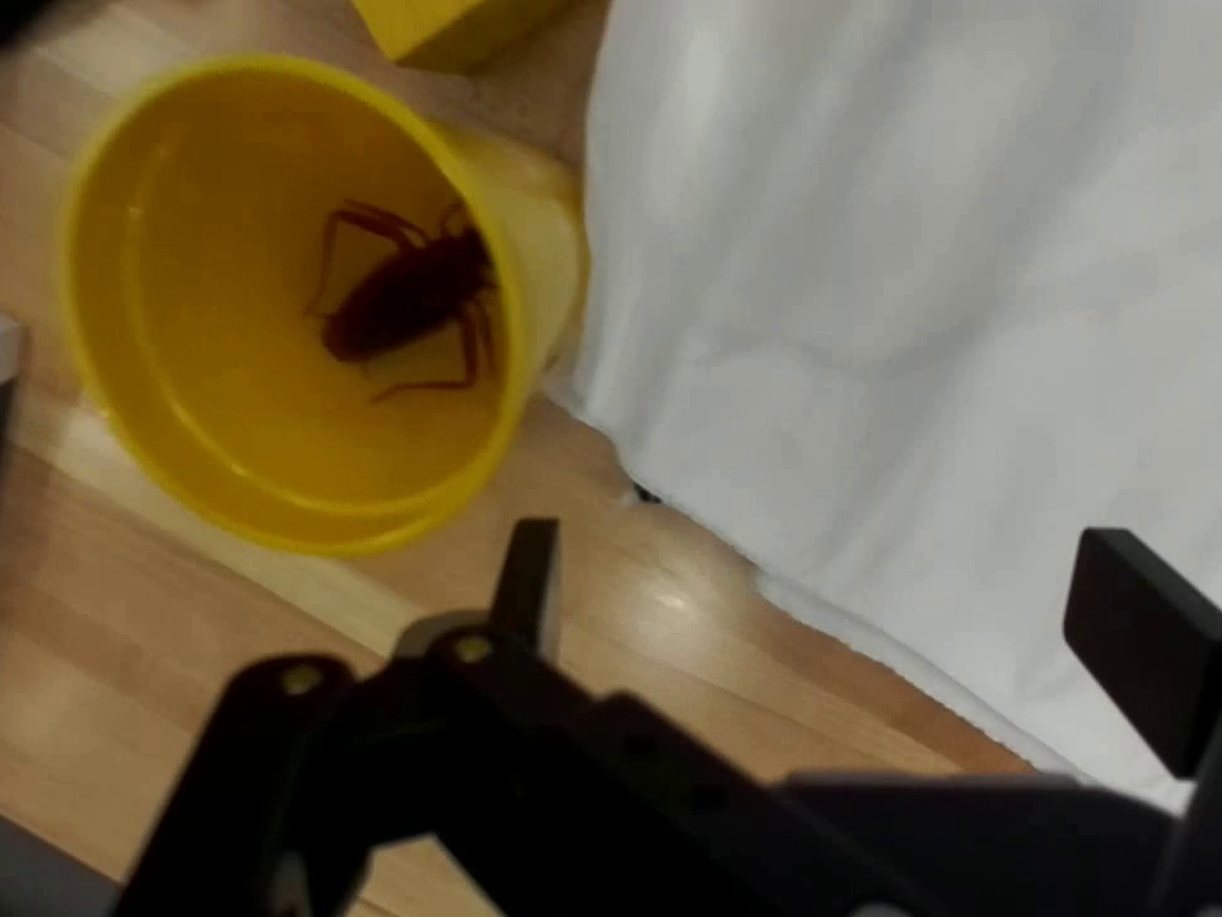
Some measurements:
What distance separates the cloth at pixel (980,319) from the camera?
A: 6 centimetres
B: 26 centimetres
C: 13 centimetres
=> B
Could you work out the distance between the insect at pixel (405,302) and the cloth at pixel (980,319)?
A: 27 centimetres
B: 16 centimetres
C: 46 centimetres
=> B
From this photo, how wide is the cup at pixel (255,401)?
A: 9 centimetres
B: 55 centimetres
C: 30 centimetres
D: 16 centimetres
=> A
